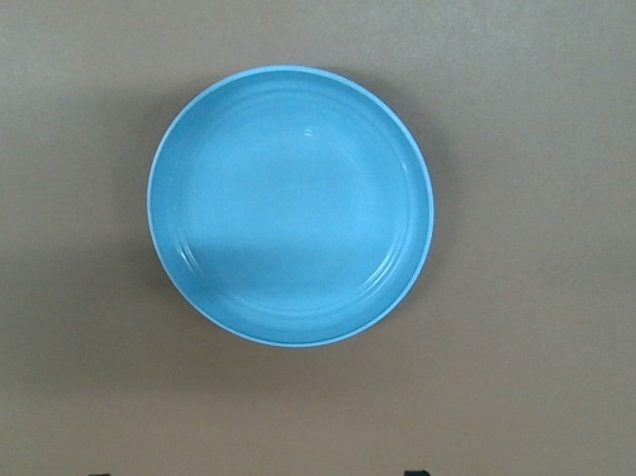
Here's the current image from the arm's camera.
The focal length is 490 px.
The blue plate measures 19.4 cm across.
